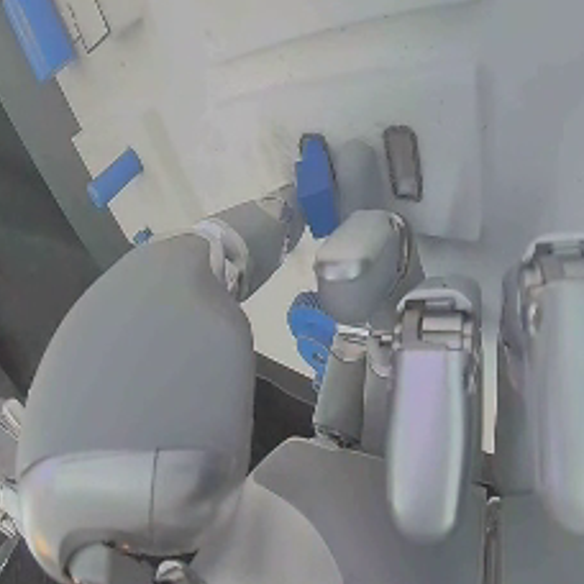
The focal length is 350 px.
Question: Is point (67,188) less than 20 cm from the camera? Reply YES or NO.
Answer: NO

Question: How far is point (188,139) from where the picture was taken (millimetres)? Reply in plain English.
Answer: Point (188,139) is at a depth of 189 mm.

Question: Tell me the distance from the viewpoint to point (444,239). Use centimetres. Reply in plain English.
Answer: The z-distance from the camera to point (444,239) is 13.0 cm.

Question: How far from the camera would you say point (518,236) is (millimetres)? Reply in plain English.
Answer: Point (518,236) is at a depth of 108 mm.

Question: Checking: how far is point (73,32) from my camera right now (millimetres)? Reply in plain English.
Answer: From the lens, point (73,32) is about 192 mm away.

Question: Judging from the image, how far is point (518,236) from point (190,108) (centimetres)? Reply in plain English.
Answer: Measured in 3D, the distance from point (518,236) to point (190,108) is 16.3 cm.

